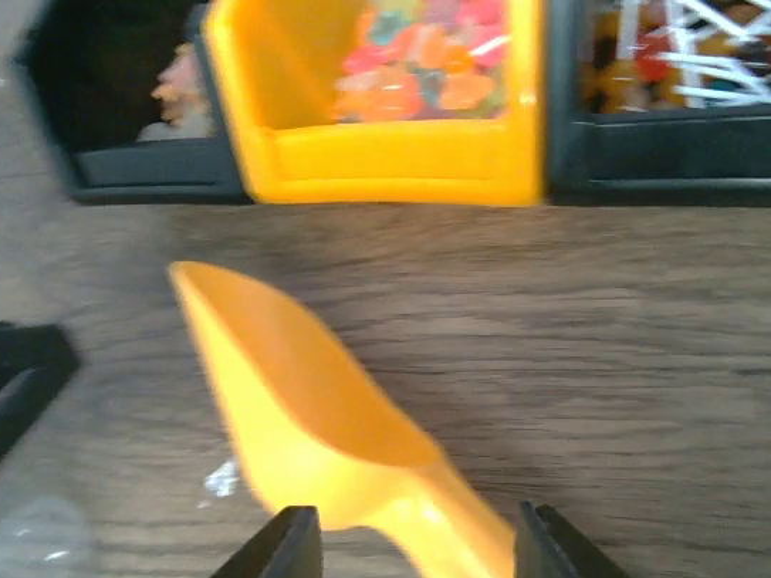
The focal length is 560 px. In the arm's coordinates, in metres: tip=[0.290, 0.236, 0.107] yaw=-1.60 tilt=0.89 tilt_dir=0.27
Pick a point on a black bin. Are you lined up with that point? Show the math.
Black bin: pixel (90, 60)
Spot straight below the gripper: (483, 551)
Gap right in the image ≈ -0.188 m
Gap up in the image ≈ 0.229 m
Image right, in the arm's axes = (cos(yaw), sin(yaw)) = (cos(-1.60), sin(-1.60)) = (-0.029, -1.000)
Image up, in the arm's axes = (-sin(yaw), cos(yaw)) = (1.000, -0.029)
Move = gap right × image right + gap up × image up = -0.188 × (-0.029, -1.000) + 0.229 × (1.000, -0.029) = (0.234, 0.181) m
Target = tip + move = (0.290, 0.236) + (0.234, 0.181) = (0.524, 0.417) m
Distance to move = √(0.234² + 0.181²) = 0.296 m
Lined up (within 0.02 m)? 0.296 ≥ 0.02, so no
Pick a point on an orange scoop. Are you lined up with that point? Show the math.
Orange scoop: pixel (323, 440)
Spot straight below the gripper: (483, 551)
Gap right in the image ≈ -0.042 m
Gap up in the image ≈ 0.028 m
Image right, in the arm's axes = (cos(yaw), sin(yaw)) = (cos(-1.60), sin(-1.60)) = (-0.029, -1.000)
Image up, in the arm's axes = (-sin(yaw), cos(yaw)) = (1.000, -0.029)
Move = gap right × image right + gap up × image up = -0.042 × (-0.029, -1.000) + 0.028 × (1.000, -0.029) = (0.029, 0.041) m
Target = tip + move = (0.290, 0.236) + (0.029, 0.041) = (0.319, 0.277) m
Distance to move = √(0.029² + 0.041²) = 0.050 m
Lined up (within 0.02 m)? 0.050 ≥ 0.02, so no
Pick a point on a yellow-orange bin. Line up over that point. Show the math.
Yellow-orange bin: pixel (276, 50)
Spot straight below the gripper: (483, 551)
Gap right in the image ≈ -0.073 m
Gap up in the image ≈ 0.187 m
Image right, in the arm's axes = (cos(yaw), sin(yaw)) = (cos(-1.60), sin(-1.60)) = (-0.029, -1.000)
Image up, in the arm's axes = (-sin(yaw), cos(yaw)) = (1.000, -0.029)
Move = gap right × image right + gap up × image up = -0.073 × (-0.029, -1.000) + 0.187 × (1.000, -0.029) = (0.189, 0.068) m
Target = tip + move = (0.290, 0.236) + (0.189, 0.068) = (0.479, 0.304) m
Distance to move = √(0.189² + 0.068²) = 0.201 m
Lined up before the move (within 0.02 m)? 0.201 ≥ 0.02, so no
